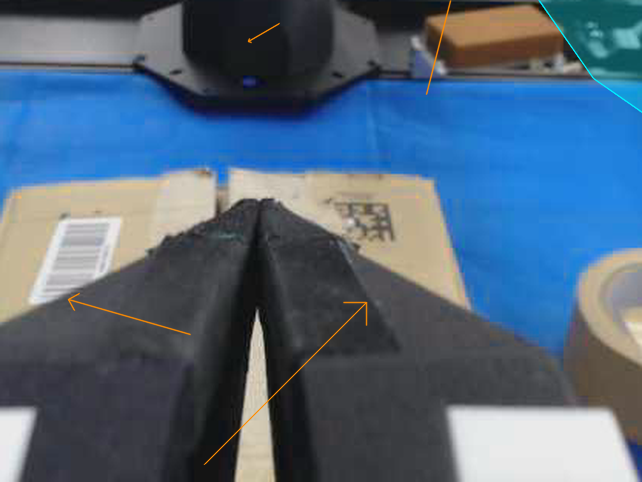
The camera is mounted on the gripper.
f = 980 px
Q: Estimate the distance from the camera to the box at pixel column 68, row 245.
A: 439 mm.
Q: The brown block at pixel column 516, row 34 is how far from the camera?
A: Its depth is about 858 mm.
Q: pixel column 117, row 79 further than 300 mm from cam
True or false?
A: True
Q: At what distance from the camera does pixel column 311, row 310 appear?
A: 93 mm.
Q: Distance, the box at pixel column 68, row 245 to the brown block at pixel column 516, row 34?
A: It's about 538 mm.
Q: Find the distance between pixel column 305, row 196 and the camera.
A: I'd estimate 485 mm.
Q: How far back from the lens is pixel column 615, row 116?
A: Looks like 797 mm.
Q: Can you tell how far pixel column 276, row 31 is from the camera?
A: 761 mm.
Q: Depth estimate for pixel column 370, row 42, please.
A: 839 mm from the camera.
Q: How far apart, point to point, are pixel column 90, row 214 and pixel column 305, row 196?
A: Roughly 106 mm.
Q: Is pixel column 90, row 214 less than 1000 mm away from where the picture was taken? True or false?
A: True
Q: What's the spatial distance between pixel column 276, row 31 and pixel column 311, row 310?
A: The distance is about 691 mm.
